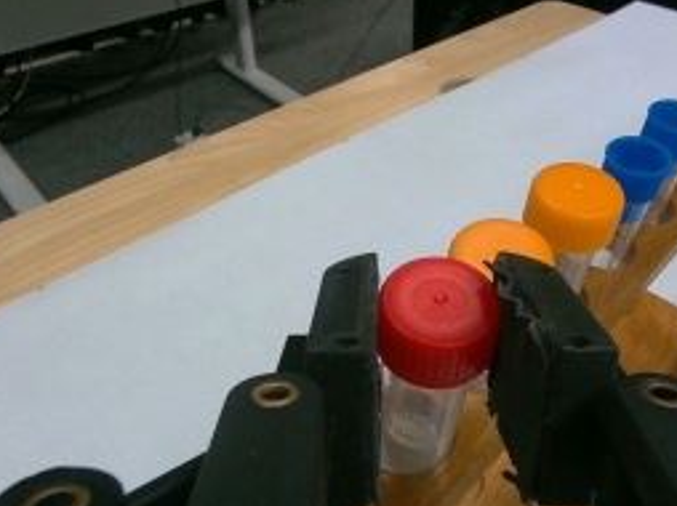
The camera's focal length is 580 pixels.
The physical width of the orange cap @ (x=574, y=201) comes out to 2.0 centimetres.
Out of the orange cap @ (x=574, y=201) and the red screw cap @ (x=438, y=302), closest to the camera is the red screw cap.
